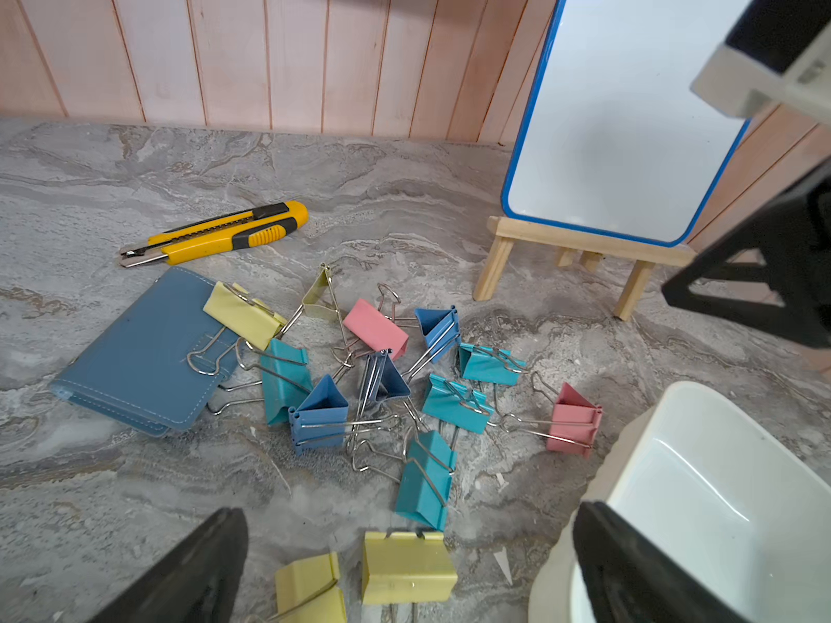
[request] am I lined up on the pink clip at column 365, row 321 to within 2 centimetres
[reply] no
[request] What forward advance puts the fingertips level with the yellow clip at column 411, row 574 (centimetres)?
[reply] about 4.9 centimetres
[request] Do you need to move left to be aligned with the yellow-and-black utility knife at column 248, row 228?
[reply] yes
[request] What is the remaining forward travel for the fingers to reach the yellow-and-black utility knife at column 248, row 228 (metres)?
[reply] about 0.245 metres
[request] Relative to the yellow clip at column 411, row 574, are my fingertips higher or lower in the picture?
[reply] higher
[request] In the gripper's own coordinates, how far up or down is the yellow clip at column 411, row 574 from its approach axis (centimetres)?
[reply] down: 11.5 centimetres
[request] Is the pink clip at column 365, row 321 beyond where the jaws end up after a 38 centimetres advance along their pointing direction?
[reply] no
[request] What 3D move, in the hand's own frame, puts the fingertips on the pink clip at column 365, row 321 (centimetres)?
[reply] left: 3.5 centimetres / down: 3.9 centimetres / forward: 18.3 centimetres
